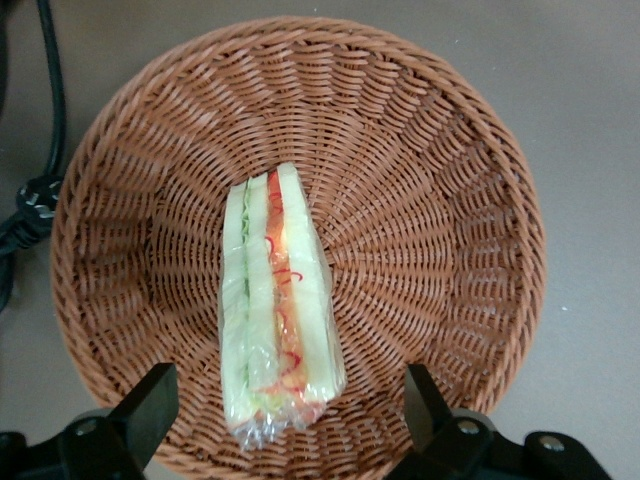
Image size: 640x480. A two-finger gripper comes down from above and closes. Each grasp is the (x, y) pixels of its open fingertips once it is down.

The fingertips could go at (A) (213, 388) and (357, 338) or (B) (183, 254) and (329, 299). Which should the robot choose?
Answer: A

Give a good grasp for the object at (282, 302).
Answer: [[199, 360], [352, 307]]

